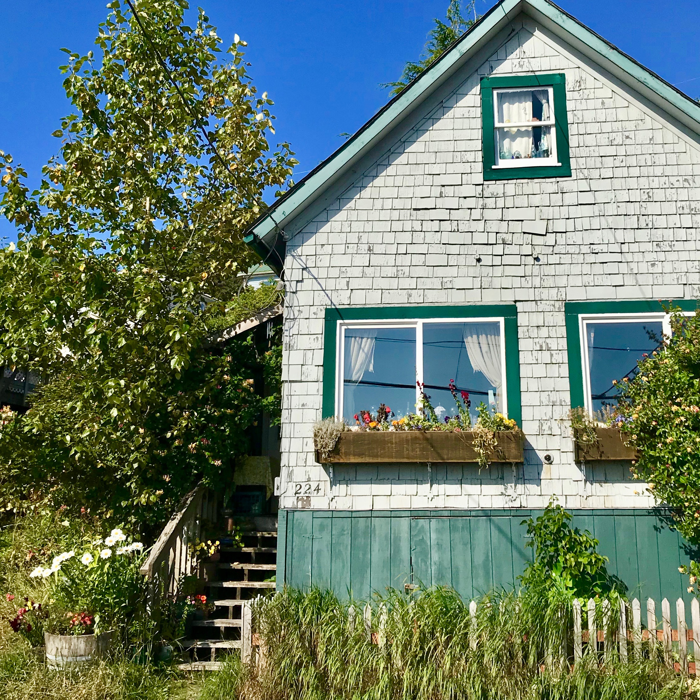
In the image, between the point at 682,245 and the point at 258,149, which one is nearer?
the point at 682,245

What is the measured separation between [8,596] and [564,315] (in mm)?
7346

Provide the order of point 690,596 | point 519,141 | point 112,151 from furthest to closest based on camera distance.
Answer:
point 112,151, point 519,141, point 690,596

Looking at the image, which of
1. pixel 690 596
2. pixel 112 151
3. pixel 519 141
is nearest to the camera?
pixel 690 596

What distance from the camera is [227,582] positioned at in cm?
880

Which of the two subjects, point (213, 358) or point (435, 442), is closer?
point (435, 442)

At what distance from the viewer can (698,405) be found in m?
7.04

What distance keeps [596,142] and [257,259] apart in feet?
19.2

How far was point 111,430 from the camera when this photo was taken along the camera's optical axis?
9.24 meters

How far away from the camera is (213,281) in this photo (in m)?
11.9

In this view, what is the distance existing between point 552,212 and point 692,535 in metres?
4.07

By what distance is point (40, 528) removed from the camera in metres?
10.1

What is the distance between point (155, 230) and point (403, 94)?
484 centimetres

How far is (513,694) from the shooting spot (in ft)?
19.5

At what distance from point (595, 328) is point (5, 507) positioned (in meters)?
8.98

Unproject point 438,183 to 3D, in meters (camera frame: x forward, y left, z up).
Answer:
(8.72, -1.13, 2.15)

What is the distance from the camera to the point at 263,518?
995 centimetres

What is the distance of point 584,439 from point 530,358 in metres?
1.13

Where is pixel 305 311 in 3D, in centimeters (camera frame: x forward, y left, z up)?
(848, 55, 48)

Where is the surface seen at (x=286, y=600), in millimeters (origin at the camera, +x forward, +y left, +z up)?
(7012, 659, -2597)

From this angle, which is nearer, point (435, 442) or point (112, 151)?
point (435, 442)

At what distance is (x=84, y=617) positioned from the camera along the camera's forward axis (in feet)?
22.5

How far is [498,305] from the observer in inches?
327
